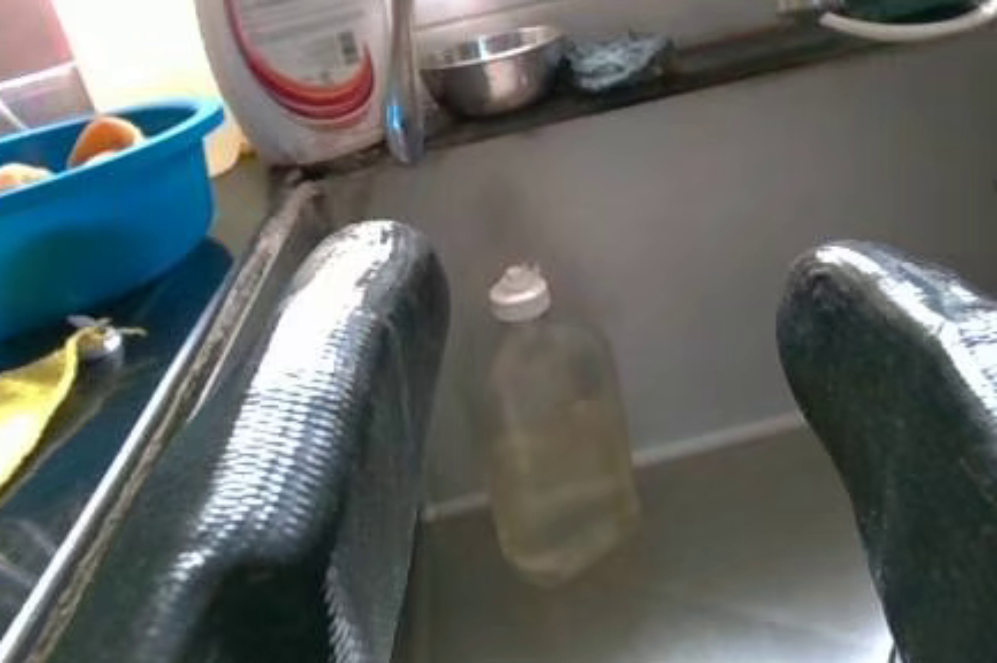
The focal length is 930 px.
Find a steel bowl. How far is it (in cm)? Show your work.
Position in the image: (500, 72)
Opposite edges: (428, 91), (560, 58)
Size in the image = √((560 - 428)² + (91 - 58)²) = 136 px
Actual size ≈ 7.5 cm
Distance = focal length × actual size / size in the image = 930 × 7.5 / 136 = 51.3 cm
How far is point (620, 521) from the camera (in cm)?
53.4
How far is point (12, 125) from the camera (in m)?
0.509
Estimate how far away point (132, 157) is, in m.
0.336
